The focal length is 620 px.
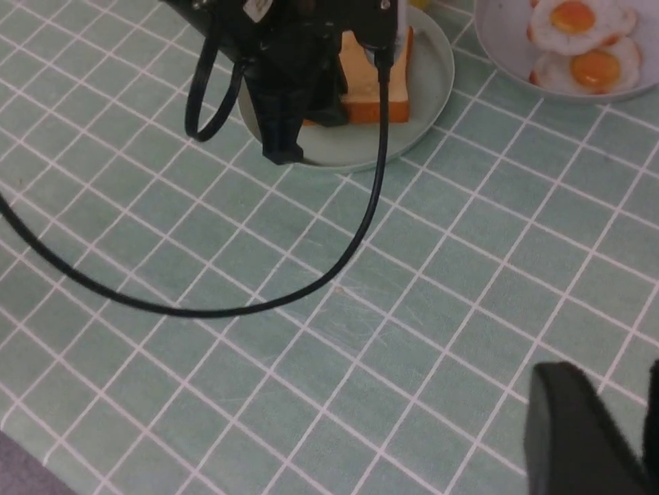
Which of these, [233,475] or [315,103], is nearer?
[233,475]

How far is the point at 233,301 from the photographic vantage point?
0.483 meters

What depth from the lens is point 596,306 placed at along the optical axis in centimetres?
42.5

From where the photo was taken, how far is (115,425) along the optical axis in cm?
45.4

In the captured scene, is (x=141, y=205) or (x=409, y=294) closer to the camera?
(x=409, y=294)

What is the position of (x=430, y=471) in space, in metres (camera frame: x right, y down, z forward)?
(0.064, 0.143, 0.395)

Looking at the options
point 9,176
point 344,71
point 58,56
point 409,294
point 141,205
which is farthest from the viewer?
point 58,56

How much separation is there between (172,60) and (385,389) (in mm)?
397

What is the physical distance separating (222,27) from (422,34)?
24.7 cm

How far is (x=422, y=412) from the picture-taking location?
41.4cm

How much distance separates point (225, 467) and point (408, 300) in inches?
6.74

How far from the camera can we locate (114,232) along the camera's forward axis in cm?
53.9

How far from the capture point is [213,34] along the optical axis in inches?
14.81

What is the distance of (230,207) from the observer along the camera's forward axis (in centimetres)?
52.8

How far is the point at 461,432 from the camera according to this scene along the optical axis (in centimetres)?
40.2

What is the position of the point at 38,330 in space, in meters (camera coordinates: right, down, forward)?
(-0.229, 0.065, 0.505)

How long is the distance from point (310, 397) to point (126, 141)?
30.6 centimetres

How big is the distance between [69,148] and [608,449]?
595 millimetres

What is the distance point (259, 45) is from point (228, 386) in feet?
0.767

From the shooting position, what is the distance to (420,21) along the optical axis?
0.559 m

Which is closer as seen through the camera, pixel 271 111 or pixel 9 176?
pixel 271 111

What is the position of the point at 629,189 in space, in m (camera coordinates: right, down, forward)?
(0.227, -0.044, 0.463)

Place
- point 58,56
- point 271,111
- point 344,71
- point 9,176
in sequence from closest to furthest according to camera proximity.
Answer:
point 271,111
point 344,71
point 9,176
point 58,56
